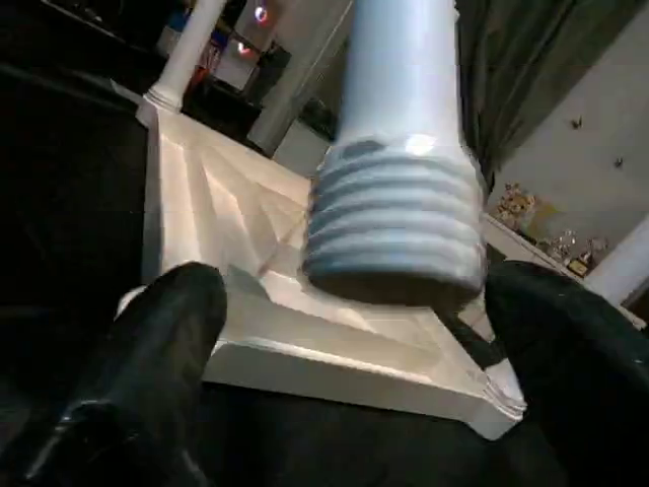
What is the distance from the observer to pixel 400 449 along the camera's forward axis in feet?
1.034

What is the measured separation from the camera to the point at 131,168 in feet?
1.462

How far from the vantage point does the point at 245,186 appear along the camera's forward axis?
523 millimetres

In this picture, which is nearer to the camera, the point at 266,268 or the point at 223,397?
the point at 223,397

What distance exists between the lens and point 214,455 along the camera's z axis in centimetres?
21.2

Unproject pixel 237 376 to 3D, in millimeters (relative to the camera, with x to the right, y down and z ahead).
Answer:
(-53, 81, 250)

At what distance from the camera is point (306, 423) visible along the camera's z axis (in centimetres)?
27.8

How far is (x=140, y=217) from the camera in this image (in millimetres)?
371

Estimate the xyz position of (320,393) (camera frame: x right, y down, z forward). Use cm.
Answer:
(-0.1, 10.8, 29.8)

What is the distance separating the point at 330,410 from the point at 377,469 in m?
0.052

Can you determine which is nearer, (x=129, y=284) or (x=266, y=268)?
(x=129, y=284)

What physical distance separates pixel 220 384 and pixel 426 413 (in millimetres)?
219

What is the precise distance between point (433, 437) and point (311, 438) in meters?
0.148

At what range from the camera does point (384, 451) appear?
30.2 centimetres

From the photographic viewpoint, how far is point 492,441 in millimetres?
418

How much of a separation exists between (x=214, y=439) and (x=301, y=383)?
0.078m

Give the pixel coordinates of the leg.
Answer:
(398, 228)
